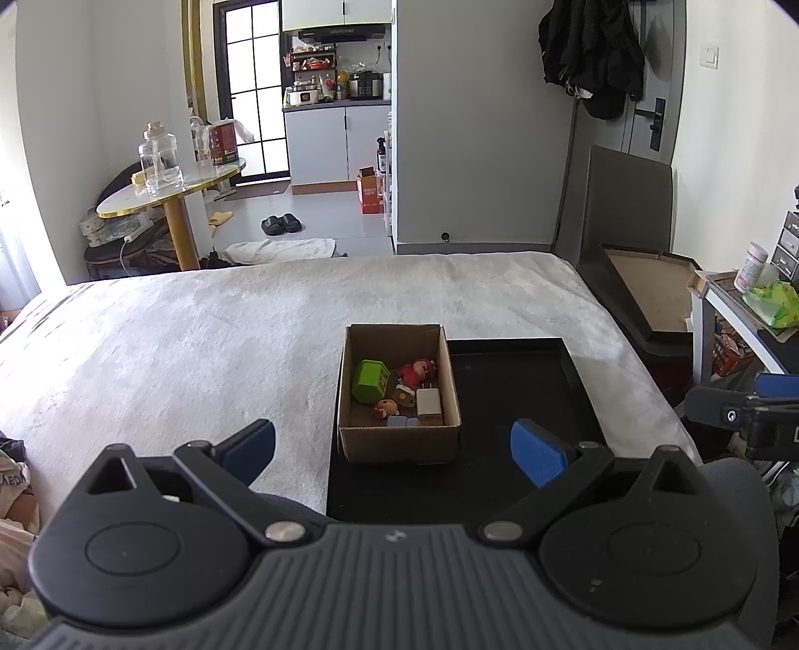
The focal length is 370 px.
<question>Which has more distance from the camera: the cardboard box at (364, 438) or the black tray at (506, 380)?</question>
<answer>black tray</answer>
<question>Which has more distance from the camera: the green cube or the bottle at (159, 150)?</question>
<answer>bottle</answer>
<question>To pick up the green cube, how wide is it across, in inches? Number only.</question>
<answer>2</answer>
